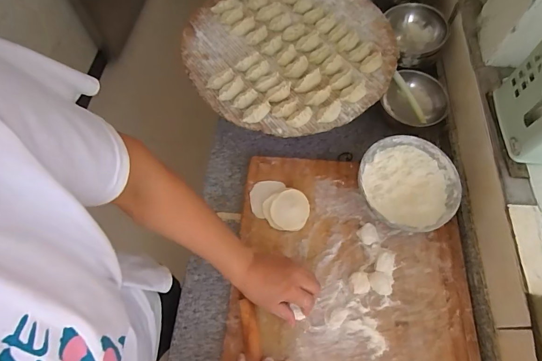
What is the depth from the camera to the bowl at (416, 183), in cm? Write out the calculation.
Opposite edges: (358, 185), (461, 185)
Real span across the view ~ 18.6 cm
Span in pixels = 461 - 358 = 103 px
Focal length ~ 350 px
Distance = focal length * real span / span in pixels = 350 * 18.6 / 103 = 63.2 cm
